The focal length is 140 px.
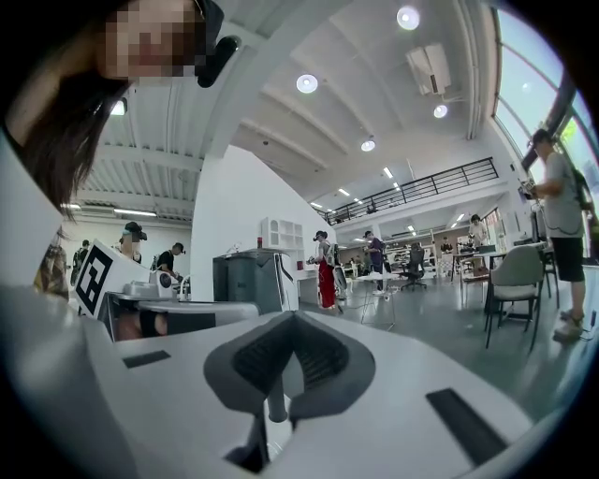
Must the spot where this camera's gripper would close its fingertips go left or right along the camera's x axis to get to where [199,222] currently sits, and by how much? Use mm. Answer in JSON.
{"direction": "left", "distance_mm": 1087}

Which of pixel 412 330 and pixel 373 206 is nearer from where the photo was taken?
pixel 412 330

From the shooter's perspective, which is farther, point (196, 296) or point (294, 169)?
point (294, 169)

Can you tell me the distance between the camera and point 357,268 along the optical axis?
7534mm

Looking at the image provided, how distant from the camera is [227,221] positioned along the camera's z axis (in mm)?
2183

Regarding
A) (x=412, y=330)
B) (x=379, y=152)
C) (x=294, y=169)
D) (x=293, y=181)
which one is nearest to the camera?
(x=412, y=330)

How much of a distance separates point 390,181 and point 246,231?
7.530 meters

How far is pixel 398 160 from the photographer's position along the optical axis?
4420 mm

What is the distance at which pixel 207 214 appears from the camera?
4.836ft

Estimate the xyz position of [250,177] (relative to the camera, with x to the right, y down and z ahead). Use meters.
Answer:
(-0.976, -1.392, 2.771)

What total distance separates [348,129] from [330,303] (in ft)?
20.063

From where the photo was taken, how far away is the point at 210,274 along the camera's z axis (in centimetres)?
138.9

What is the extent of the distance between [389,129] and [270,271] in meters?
6.618

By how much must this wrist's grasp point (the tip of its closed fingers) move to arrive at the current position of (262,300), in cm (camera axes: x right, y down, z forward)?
(-31.1, 49.7, 115.2)

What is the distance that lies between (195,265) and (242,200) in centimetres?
156.4

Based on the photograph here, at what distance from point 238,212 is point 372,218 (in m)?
4.944

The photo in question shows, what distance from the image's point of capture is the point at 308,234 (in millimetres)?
3525

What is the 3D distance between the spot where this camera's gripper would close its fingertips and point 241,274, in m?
1.326

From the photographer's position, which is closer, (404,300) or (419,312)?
(419,312)

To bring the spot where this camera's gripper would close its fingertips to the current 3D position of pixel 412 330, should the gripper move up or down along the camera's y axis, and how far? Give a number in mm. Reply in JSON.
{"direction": "down", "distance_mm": 947}

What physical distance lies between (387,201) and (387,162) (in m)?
1.644

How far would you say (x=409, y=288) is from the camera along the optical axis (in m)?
2.960

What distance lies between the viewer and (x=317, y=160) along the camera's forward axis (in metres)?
5.974

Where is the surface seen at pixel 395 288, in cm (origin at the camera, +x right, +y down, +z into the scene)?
(261.3, 121.5, 318.1)

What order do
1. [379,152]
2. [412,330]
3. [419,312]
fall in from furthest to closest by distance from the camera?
[379,152]
[419,312]
[412,330]

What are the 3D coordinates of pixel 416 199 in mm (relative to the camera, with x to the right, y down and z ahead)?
(4118, -1465, 3849)

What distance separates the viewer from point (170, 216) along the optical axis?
3.287m
